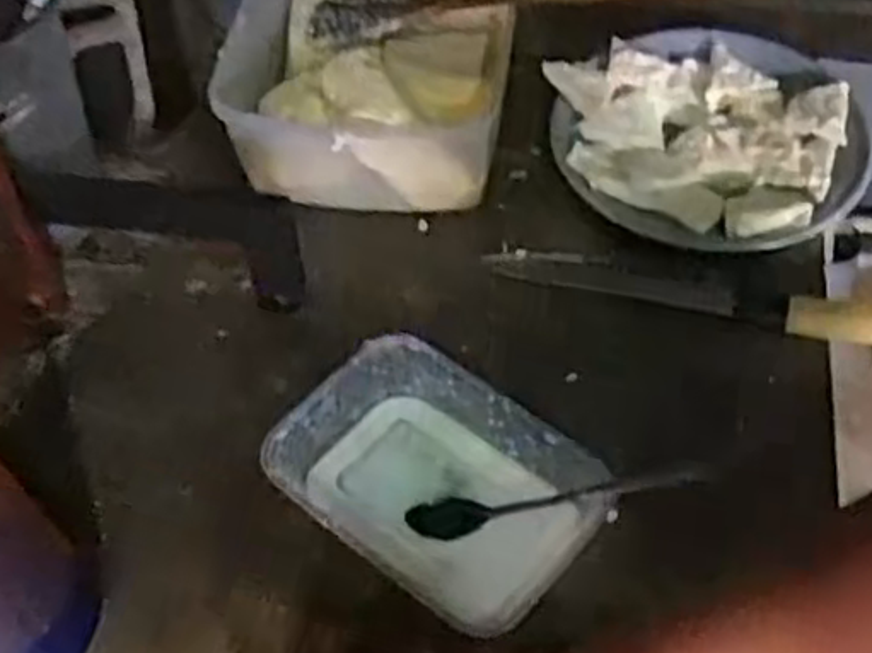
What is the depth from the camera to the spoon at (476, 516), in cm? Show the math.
Edges: (407, 528), (701, 464)
Real span across the view ~ 16.0 cm
Span in pixels = sqrt((701 - 407)**2 + (528 - 464)**2) = 301 px
Focal length ~ 1100 px
Depth = focal length * real span / span in pixels = 1100 * 16.0 / 301 = 58.5 cm
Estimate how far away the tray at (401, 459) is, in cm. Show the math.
Edges: (316, 386), (563, 575)
Real span across the view ~ 16.9 cm
Span in pixels = sqrt((563 - 316)**2 + (575 - 386)**2) = 311 px
Depth = focal length * real span / span in pixels = 1100 * 16.9 / 311 = 59.8 cm
